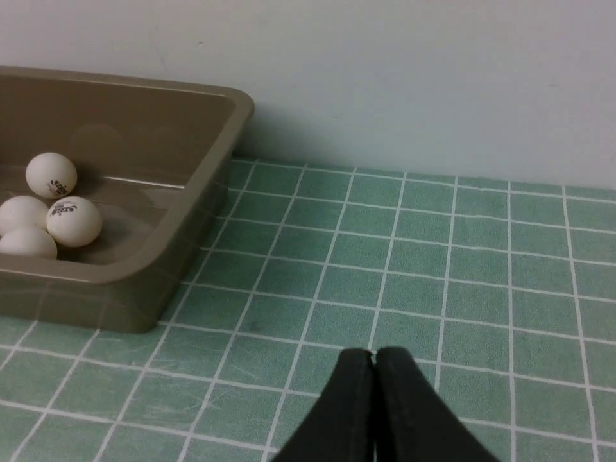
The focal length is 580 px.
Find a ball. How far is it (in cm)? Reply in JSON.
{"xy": [51, 169], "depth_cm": 49.3}
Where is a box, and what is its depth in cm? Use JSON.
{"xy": [145, 132], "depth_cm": 50.8}
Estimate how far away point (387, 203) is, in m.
0.519
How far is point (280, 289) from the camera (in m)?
0.441
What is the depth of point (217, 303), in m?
0.432
